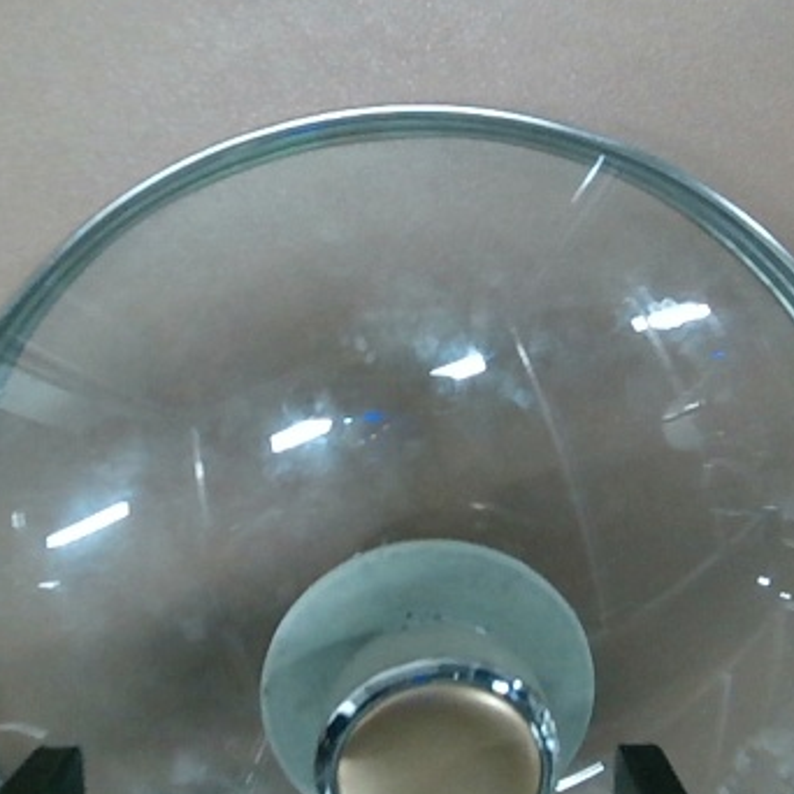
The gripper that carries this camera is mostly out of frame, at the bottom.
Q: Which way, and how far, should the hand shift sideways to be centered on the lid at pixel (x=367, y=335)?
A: Right 0.1 cm
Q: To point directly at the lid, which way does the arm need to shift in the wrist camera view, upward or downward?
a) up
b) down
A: a
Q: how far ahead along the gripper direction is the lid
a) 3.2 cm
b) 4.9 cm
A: b
